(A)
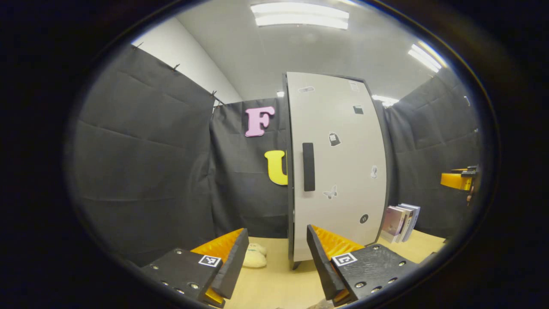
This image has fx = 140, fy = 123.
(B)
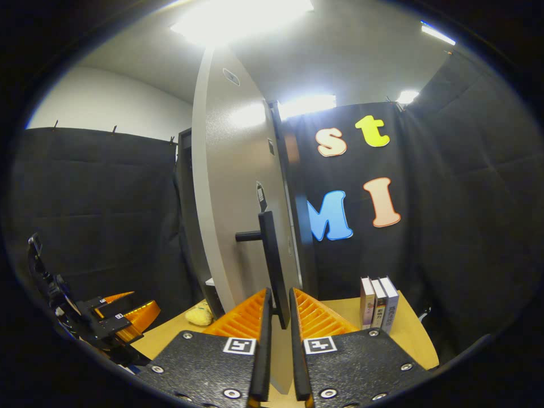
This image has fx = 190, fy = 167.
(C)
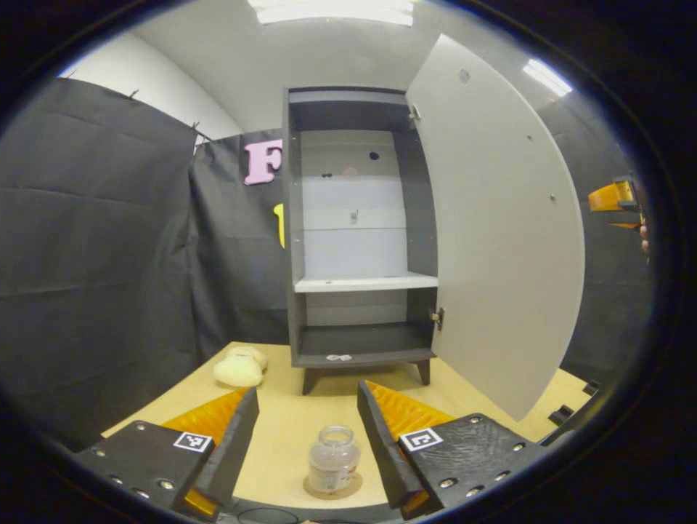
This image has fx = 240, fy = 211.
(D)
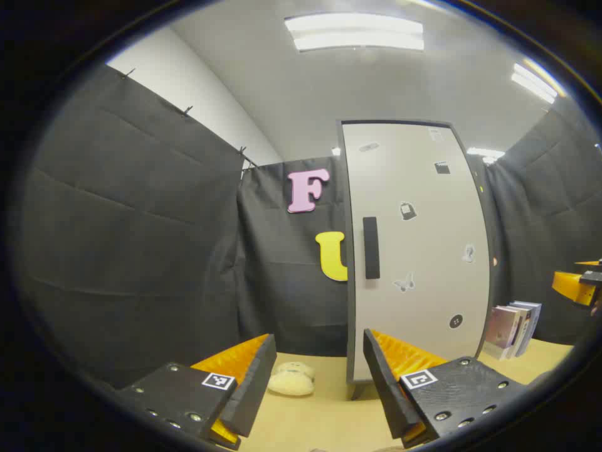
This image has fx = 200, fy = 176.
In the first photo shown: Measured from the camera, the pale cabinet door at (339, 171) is 418 millimetres away.
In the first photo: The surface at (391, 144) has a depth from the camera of 979 millimetres.
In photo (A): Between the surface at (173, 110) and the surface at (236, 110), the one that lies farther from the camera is the surface at (236, 110).
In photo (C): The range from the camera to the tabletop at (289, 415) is 444 millimetres.
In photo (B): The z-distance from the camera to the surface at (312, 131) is 1069 millimetres.
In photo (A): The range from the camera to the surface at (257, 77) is 2320 millimetres.
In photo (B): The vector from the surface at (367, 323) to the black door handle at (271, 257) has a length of 671 millimetres.
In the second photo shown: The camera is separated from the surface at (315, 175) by 1005 millimetres.
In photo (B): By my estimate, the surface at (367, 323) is 466 millimetres from the camera.
